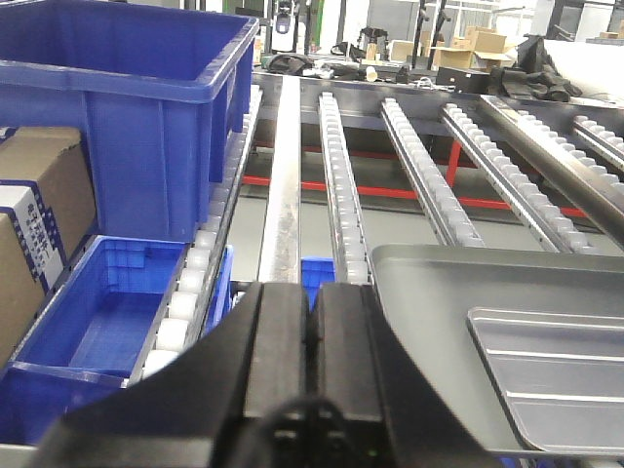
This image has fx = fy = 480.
Depth to point (165, 214), please. (in cm) Leave out the unit.
Answer: 47.0
is the camera less than 20cm away from point (283, 316)
Answer: Yes.
Looking at this photo, what's the depth of the low blue bin seen at (98, 312), in cm? Leave out the unit. If something is missing from the image, reply "missing".
Answer: 131.5
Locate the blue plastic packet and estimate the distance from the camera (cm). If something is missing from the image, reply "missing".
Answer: missing
Let me know whether the deep blue box seen at (127, 88) is farther from the camera than 64cm. If something is missing from the image, reply "missing".
Answer: No.
At which pixel can you see a cardboard box, and how far away, in cm? If something is missing from the image, reply "missing".
Answer: (35, 214), 35.4cm
